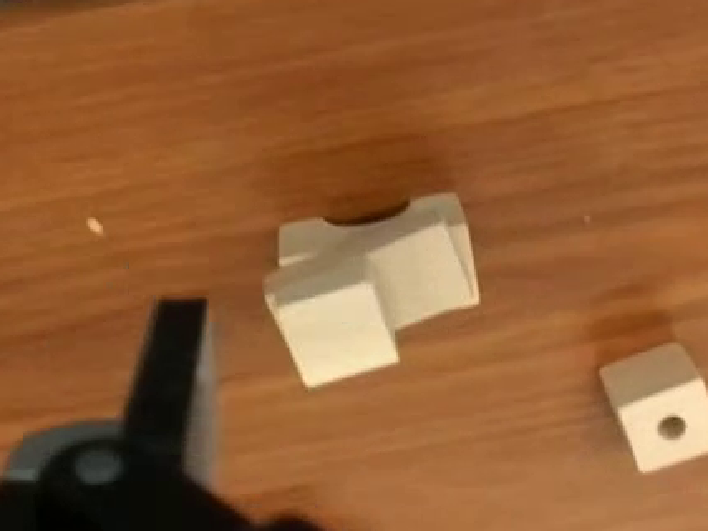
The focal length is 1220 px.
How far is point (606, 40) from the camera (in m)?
0.396
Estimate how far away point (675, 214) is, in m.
0.418
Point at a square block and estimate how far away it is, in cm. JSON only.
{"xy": [665, 409], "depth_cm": 42.0}
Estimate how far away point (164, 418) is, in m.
0.124
